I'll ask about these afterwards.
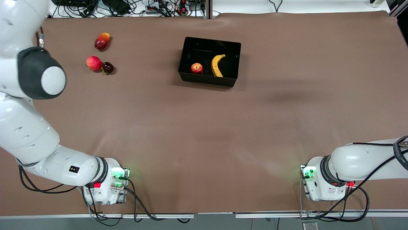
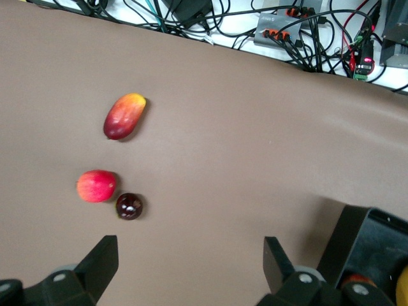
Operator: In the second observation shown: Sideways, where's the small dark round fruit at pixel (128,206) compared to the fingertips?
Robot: left by 16 cm
